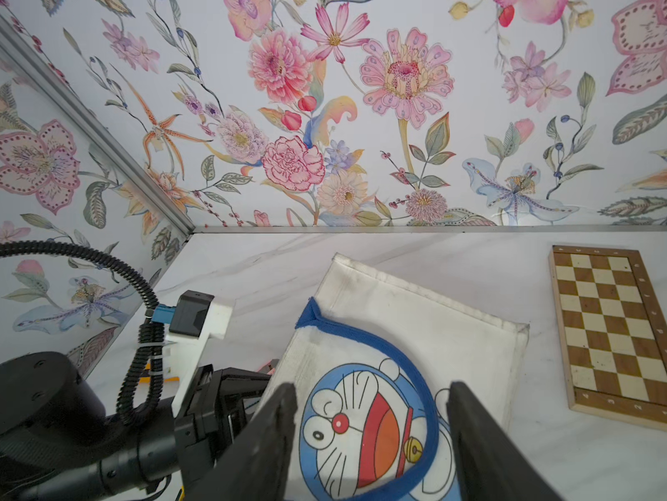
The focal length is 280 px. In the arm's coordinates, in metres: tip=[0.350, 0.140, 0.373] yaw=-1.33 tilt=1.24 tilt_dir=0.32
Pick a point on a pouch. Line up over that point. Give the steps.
Pouch: at (412, 312)
Going straight down, the gripper lands at: (422, 473)
Error right in the image ≈ 0.006 m (measured in the arm's xy plane; from this camera angle, the point appears left of the landing spot)
Error up in the image ≈ 0.116 m
Image right, in the arm's axes = (cos(yaw), sin(yaw)) = (cos(-1.33), sin(-1.33)) = (0.238, -0.971)
Image up, in the arm's axes = (-sin(yaw), cos(yaw)) = (0.971, 0.238)
Move = error right × image right + error up × image up = 0.006 × (0.238, -0.971) + 0.116 × (0.971, 0.238) = (0.114, 0.022) m
New position = tip + move = (0.350, 0.140) + (0.114, 0.022) = (0.464, 0.162) m
Distance to move = √(0.114² + 0.022²) = 0.116 m
Lined up already (within 0.02 m)? 0.116 ≥ 0.02, so no
